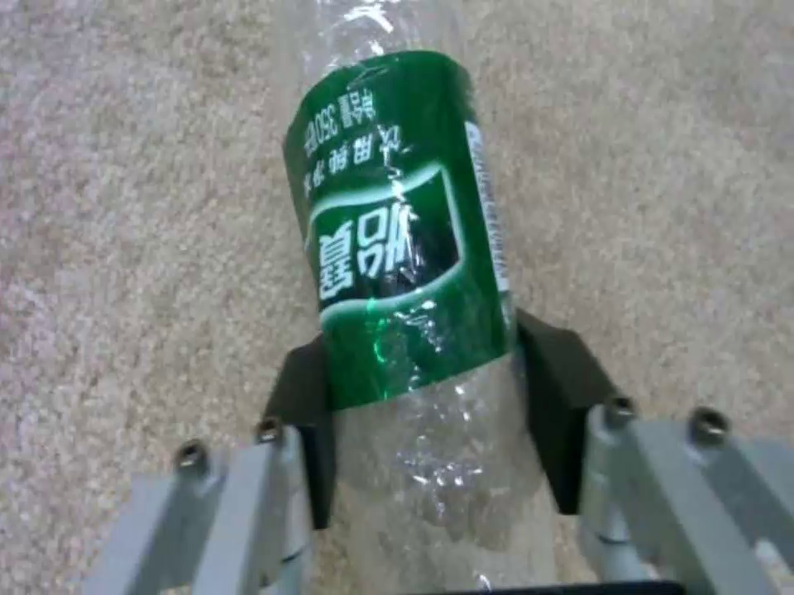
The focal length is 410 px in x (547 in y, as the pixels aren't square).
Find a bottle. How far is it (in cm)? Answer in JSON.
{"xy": [451, 389], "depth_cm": 9.1}
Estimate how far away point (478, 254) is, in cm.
9.5
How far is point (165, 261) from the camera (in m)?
0.143
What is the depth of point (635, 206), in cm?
16.8
